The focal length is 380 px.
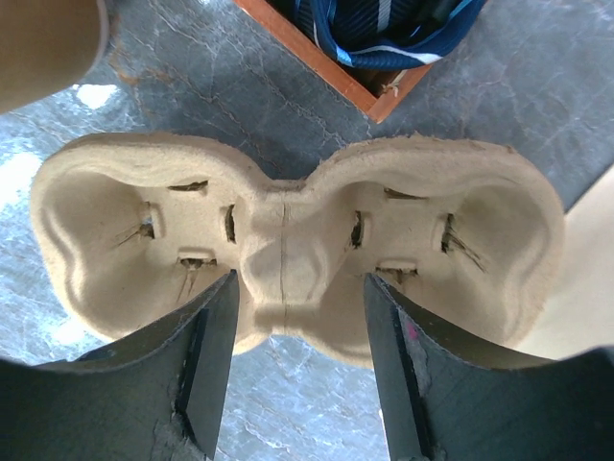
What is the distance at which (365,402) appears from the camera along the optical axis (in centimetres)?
27.3

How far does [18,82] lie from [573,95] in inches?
8.67

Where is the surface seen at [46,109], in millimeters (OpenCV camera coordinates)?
(-130, -61, 187)

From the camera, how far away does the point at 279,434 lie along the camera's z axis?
29.6 cm

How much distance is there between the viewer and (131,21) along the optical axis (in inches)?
6.54

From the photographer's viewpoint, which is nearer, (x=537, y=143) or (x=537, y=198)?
(x=537, y=198)

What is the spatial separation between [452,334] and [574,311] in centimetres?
19.1

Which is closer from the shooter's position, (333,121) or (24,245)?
(333,121)

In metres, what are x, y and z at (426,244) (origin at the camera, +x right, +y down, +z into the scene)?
(0.063, 0.007, 0.194)

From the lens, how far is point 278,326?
0.564 feet

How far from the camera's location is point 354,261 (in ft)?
0.66

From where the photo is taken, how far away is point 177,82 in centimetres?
17.7

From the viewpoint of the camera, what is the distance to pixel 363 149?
0.457 ft

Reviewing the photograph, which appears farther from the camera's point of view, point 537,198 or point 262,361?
point 262,361

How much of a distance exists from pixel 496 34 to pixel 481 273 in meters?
0.10

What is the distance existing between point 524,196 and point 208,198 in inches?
5.48

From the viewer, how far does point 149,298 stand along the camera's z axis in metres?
0.19

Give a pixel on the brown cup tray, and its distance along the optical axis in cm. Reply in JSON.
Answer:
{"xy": [116, 221], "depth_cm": 17.7}
